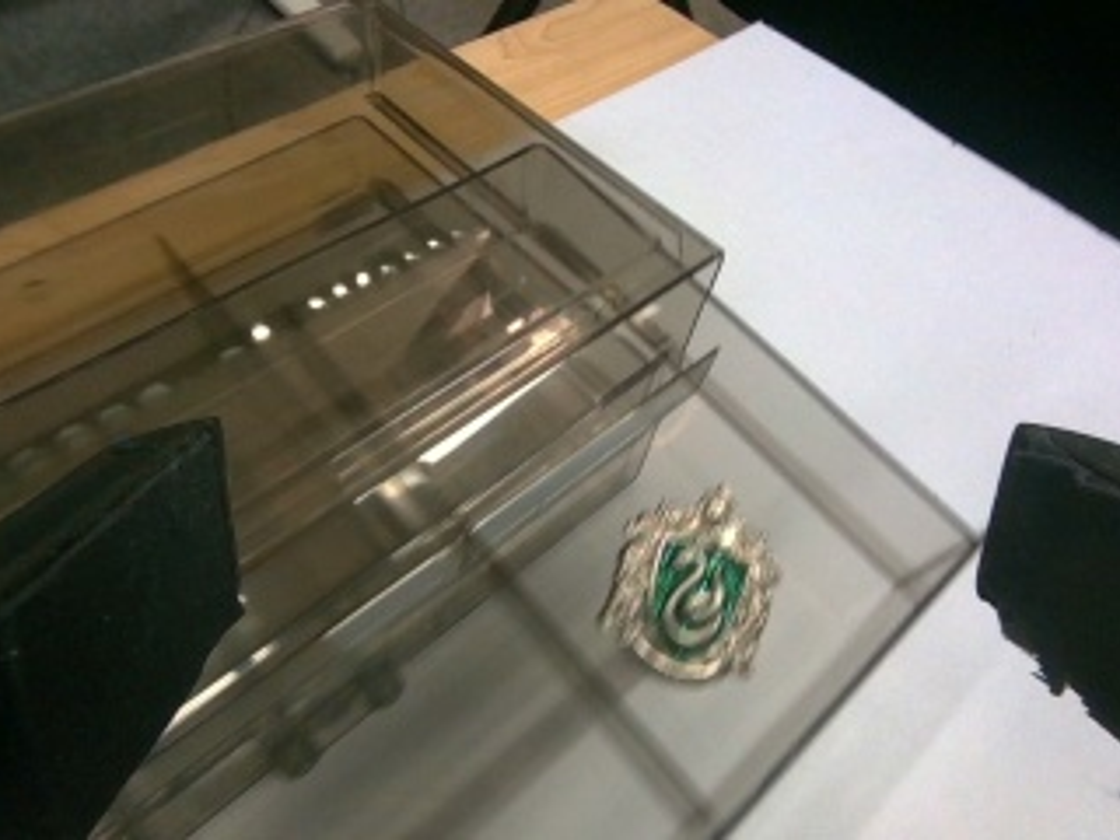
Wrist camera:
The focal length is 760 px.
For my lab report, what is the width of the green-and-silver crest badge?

Around 49 mm.

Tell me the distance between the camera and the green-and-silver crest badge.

Around 235 mm.

